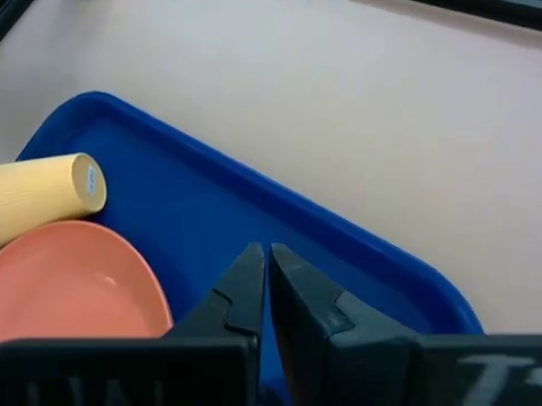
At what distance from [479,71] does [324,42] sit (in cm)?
12.7

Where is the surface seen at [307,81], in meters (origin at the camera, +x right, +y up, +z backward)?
(0.032, 0.108, -0.329)

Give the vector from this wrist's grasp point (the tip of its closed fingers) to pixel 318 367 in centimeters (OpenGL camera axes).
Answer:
(0.8, -1.0, 4.6)

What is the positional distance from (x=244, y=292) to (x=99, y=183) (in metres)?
0.306

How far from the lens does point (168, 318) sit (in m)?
0.273

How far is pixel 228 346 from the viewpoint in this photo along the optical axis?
3.3 cm

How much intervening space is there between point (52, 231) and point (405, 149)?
302 mm

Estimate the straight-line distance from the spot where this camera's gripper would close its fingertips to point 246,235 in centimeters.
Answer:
19.0

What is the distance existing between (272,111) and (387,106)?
96 mm

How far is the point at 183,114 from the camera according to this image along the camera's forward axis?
1.153 feet

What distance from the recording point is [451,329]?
23.7 cm

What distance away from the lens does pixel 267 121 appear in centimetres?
32.7

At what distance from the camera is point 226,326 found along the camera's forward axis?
2.35 inches

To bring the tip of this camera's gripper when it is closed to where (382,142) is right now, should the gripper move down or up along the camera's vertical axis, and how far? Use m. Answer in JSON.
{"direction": "up", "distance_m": 0.066}

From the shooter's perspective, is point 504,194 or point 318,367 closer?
point 318,367

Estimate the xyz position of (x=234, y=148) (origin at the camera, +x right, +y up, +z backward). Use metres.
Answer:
(-0.034, 0.049, -0.326)

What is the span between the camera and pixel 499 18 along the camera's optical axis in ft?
0.985

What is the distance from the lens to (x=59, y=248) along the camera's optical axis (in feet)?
1.035

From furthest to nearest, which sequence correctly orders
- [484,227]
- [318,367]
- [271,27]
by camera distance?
[271,27] > [484,227] > [318,367]

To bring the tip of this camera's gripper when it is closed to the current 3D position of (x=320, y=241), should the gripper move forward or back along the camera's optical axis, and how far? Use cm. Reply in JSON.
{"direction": "forward", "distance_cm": 16.9}

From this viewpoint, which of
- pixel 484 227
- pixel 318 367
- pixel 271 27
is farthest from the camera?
pixel 271 27

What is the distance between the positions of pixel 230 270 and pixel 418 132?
9.88 inches

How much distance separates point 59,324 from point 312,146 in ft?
0.891

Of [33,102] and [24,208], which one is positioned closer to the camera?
[24,208]

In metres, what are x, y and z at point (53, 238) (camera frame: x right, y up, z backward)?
(-0.193, -0.032, -0.309)

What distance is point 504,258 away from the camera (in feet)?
0.835

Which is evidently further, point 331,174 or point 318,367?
point 331,174
